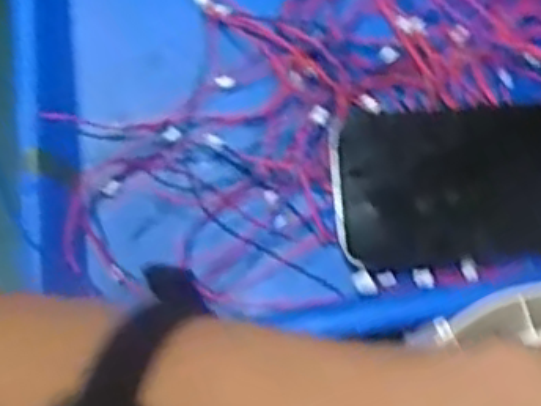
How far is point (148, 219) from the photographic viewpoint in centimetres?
40.7

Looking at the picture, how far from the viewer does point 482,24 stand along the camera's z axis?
16.31 inches

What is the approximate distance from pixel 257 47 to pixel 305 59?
2.4 centimetres

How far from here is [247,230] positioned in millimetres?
399

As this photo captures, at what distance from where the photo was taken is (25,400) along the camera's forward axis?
0.969 feet

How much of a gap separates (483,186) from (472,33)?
0.254 feet

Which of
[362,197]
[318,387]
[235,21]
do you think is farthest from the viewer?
[235,21]

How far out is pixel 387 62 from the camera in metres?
0.419

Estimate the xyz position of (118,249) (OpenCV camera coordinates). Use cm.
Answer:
(-6.6, 2.0, 40.6)

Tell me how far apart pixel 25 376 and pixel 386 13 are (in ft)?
0.800

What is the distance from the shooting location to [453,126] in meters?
0.399

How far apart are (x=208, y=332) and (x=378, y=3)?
22.3cm

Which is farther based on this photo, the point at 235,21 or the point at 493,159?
the point at 235,21

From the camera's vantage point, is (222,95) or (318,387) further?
(222,95)

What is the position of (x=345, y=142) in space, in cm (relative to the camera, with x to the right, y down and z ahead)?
(3.4, -2.7, 40.2)

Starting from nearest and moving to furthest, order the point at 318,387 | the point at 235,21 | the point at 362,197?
the point at 318,387 < the point at 362,197 < the point at 235,21

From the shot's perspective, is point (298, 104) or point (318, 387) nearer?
point (318, 387)

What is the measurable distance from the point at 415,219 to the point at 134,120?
0.137m

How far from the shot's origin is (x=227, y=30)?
1.417 ft

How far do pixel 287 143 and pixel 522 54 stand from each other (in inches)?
4.66

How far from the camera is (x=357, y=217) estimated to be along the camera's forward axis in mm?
388

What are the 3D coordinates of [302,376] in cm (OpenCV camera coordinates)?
(0.9, 4.6, 23.9)

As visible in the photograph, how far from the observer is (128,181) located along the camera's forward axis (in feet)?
1.356
